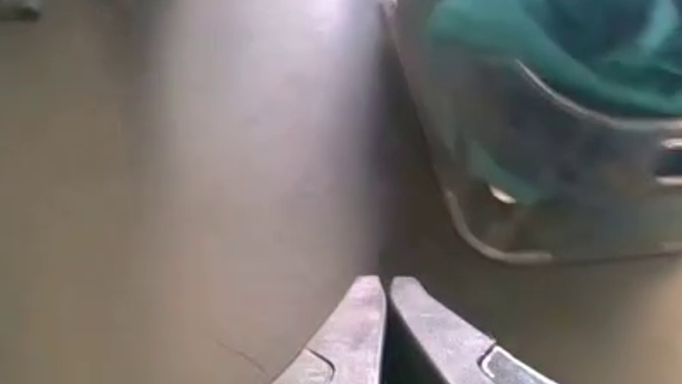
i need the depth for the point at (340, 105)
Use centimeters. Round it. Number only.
31

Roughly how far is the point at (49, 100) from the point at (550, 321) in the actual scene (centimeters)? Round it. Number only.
27

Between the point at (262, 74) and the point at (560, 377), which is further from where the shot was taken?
point at (262, 74)

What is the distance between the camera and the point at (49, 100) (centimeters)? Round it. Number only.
29

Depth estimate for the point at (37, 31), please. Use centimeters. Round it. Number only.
32

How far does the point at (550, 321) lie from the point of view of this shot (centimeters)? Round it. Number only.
25

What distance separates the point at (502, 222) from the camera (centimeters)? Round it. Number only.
26

